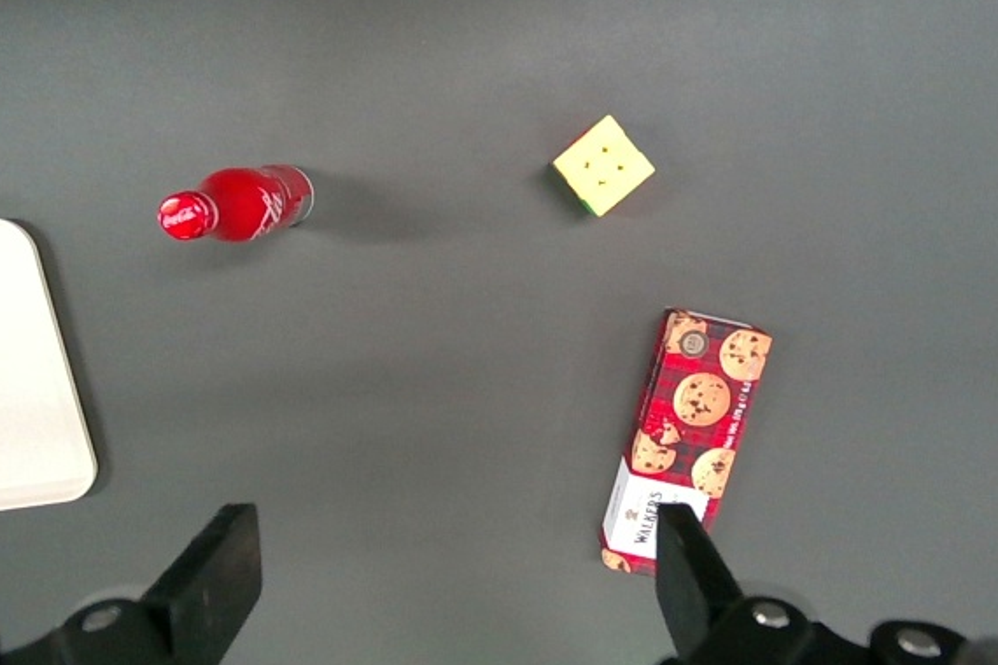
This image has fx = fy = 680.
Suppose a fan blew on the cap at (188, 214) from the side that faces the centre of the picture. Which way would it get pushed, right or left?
left
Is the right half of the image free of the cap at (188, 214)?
yes
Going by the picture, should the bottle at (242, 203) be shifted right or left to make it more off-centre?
left
